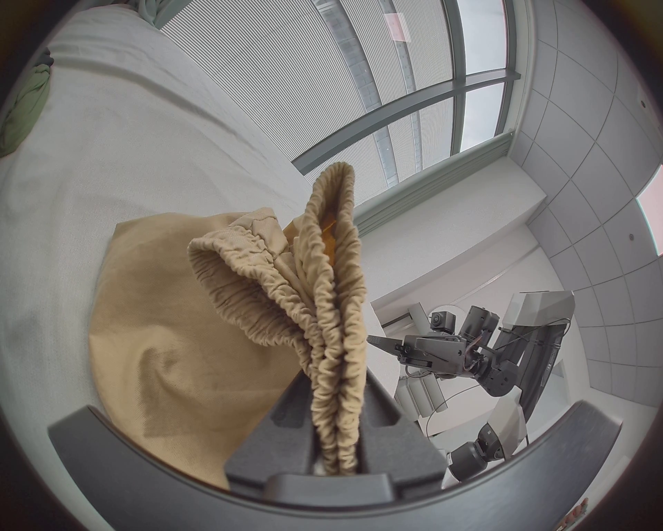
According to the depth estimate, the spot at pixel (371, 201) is one hundred seventy-eight centimetres from the camera.
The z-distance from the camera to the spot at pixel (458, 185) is one hundred eighty-three centimetres.
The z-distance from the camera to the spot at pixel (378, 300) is two hundred nine centimetres.
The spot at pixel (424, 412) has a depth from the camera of one hundred sixty-five centimetres.
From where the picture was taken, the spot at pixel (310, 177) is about one hundred thirty-six centimetres away.
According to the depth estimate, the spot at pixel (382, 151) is one hundred thirty-eight centimetres from the camera.
